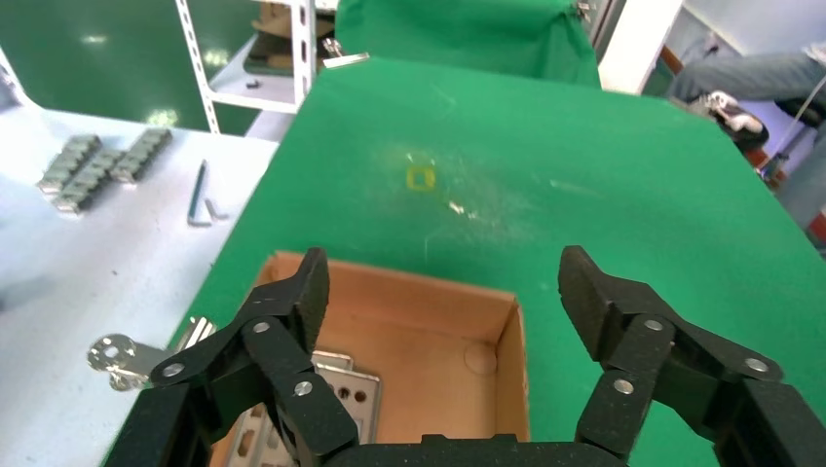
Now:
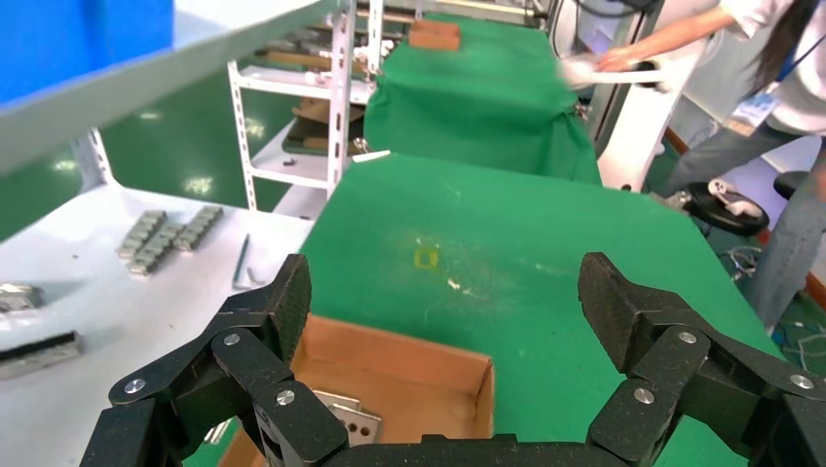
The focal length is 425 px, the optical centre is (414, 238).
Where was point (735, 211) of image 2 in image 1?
[735, 126]
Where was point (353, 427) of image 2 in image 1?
[344, 392]
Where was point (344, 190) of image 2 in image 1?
[315, 101]
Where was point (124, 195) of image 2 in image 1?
[44, 118]
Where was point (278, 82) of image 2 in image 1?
out of view
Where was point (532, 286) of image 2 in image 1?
[549, 207]
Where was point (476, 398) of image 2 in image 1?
[496, 346]
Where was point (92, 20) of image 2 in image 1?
out of view
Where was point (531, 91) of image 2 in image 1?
out of view
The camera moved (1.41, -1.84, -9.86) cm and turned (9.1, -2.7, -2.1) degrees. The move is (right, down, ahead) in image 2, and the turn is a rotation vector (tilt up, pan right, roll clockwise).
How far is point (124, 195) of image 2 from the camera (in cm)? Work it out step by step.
Same point in image 1: (44, 118)
Lens distortion: small
Without the rotation = (44, 118) rotated by (-9.1, 2.7, 2.1) degrees = (92, 179)
Disparity in x = 92 - 124 = -32 px
Pixels from centre = 92 - 414 = -322 px
Depth = (focal length × move right - pixels from centre × move ahead) / disparity = (425 × 1.41 - (-322) × (-9.86)) / (-32) = (599.25 - 3174.92) / (-32) = -2575.67 / (-32) = 80.5 cm
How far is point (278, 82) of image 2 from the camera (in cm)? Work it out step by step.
Same point in image 1: out of view, so can't triangulate
Depth ≈ 135.5 cm
